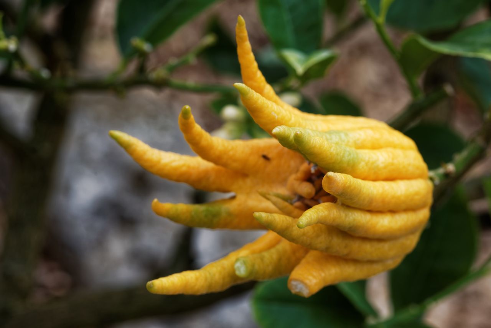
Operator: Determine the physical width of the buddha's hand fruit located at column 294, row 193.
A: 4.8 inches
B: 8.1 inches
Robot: A
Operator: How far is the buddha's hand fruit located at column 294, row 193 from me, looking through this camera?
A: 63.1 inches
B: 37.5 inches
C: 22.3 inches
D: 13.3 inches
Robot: D
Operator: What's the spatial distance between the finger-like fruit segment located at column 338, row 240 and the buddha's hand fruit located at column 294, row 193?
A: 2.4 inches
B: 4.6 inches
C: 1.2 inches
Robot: C
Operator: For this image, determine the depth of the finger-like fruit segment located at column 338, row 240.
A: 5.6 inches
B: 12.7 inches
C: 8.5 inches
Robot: B
